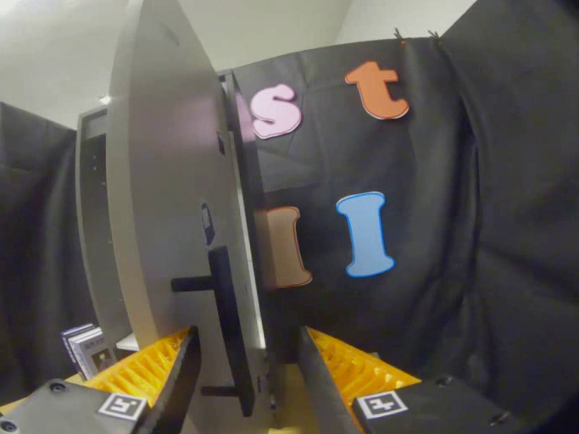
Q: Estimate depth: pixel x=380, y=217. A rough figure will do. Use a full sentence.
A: The camera's distance to pixel x=380, y=217 comes out to 0.82 metres.
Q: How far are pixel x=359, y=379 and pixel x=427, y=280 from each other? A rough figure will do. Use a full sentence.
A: From pixel x=359, y=379 to pixel x=427, y=280 it is 0.81 metres.
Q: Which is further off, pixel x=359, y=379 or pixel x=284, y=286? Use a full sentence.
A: Measured from the camera, the farther of pixel x=359, y=379 and pixel x=284, y=286 is pixel x=284, y=286.
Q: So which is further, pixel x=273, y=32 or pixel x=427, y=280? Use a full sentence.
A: When pixel x=273, y=32 and pixel x=427, y=280 are compared by camera distance, the farther is pixel x=273, y=32.
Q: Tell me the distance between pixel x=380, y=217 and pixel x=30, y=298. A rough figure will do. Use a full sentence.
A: Pixel x=380, y=217 and pixel x=30, y=298 are 1.31 metres apart.
